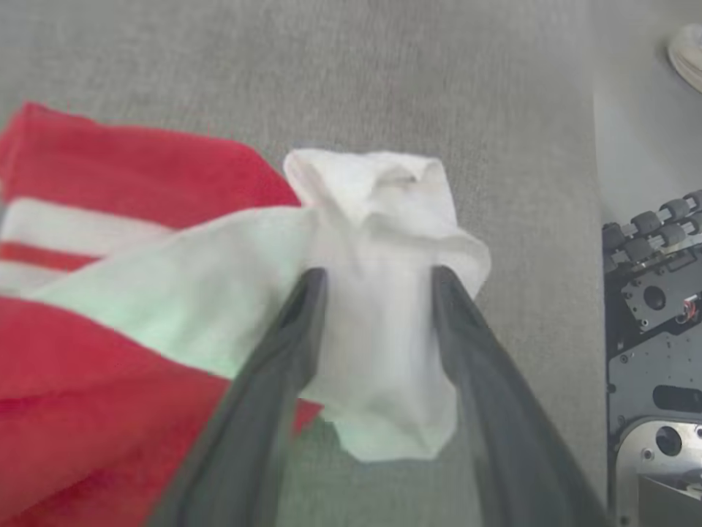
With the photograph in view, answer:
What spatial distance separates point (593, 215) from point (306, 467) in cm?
15.5

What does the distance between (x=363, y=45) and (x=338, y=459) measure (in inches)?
6.50

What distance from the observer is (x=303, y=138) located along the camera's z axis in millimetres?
142

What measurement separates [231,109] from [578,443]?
0.611 ft

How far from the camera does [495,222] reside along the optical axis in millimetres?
144

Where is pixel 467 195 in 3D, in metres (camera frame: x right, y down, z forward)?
(0.049, -0.028, 0.145)

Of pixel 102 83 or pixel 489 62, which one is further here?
pixel 489 62

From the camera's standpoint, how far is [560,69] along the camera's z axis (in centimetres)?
16.4

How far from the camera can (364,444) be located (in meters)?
0.116

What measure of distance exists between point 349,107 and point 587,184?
11.4 cm

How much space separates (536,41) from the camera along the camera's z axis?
16.7cm

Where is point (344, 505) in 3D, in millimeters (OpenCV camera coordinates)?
(-2, 77, 115)

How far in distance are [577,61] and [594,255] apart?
105 millimetres

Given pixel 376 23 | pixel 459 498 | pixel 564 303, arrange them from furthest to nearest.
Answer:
pixel 376 23 > pixel 564 303 > pixel 459 498

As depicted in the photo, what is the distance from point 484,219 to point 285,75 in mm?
101

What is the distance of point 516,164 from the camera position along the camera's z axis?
15.1 cm

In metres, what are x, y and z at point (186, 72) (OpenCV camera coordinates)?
(-0.063, -0.074, 0.140)

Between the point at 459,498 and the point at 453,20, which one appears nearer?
the point at 459,498

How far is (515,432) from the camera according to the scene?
6.2 centimetres

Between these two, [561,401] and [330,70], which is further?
[330,70]

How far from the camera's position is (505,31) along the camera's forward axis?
0.166 metres

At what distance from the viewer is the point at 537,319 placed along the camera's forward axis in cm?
13.6

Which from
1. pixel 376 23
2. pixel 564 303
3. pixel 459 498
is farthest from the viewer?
pixel 376 23
